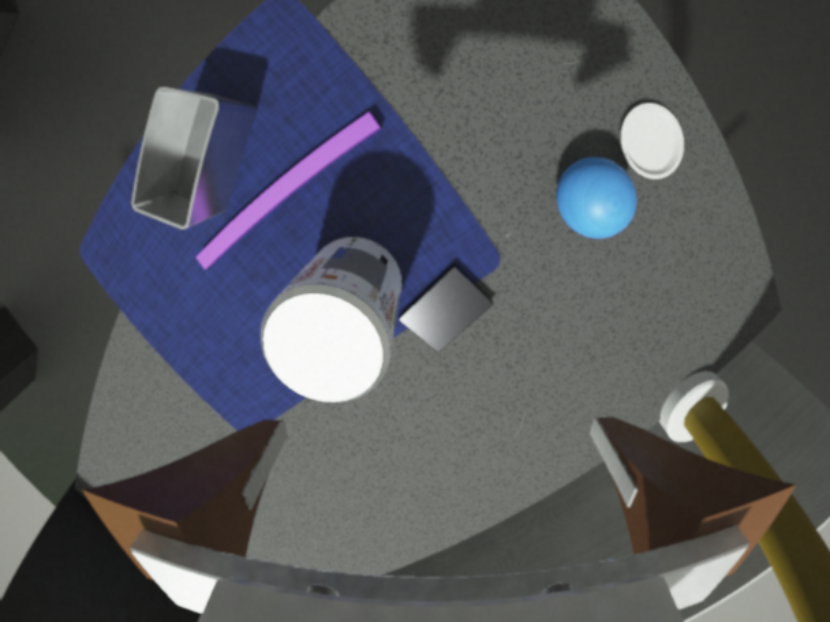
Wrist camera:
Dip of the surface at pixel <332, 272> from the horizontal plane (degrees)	90°
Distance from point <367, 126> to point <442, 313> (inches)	6 inches
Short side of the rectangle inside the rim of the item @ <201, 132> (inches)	2 inches
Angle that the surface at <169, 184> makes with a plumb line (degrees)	1°
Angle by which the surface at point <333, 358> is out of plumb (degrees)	90°
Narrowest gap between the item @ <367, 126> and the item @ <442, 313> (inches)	5 inches
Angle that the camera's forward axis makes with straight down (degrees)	25°
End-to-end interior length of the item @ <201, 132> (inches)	3 inches
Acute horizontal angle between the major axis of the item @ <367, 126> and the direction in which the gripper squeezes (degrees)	32°
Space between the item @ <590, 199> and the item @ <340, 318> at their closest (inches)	5 inches
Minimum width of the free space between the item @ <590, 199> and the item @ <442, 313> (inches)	3 inches
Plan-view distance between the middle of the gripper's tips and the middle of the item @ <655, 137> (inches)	8 inches
